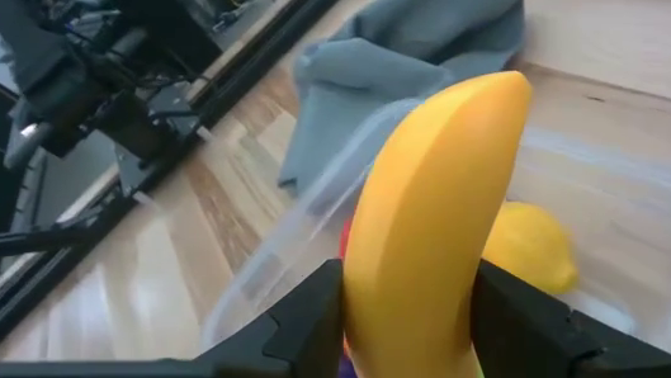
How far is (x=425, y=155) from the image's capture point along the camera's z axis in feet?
0.269

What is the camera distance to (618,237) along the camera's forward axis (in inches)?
7.22

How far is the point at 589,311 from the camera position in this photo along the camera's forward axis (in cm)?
17.4

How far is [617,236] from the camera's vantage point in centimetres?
18.4

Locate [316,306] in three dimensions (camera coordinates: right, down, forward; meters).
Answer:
(-0.003, 0.022, 0.077)

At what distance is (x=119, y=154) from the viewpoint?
0.587 m

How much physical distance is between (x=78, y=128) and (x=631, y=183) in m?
0.515

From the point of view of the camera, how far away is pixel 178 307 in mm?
354

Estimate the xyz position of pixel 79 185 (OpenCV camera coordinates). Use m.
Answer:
(-2.082, -0.023, 3.500)

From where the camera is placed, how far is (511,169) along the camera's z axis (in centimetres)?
8.8

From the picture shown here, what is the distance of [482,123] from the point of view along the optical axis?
3.27 inches

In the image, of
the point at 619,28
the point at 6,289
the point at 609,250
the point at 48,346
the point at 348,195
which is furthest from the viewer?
the point at 6,289

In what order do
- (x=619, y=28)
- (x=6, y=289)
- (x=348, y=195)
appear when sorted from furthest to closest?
(x=6, y=289), (x=619, y=28), (x=348, y=195)

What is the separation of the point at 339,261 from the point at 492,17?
244 mm

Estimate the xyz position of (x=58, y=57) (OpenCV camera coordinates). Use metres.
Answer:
(-0.271, -0.129, 0.428)

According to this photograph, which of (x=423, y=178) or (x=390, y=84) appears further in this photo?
(x=390, y=84)

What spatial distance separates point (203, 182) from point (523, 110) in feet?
1.357

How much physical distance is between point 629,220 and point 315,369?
0.607 feet

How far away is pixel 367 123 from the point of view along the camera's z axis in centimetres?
22.7

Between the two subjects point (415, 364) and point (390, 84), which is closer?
point (415, 364)

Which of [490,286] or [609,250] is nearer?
[490,286]

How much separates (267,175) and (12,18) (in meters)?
0.315

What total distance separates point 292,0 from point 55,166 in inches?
179.96
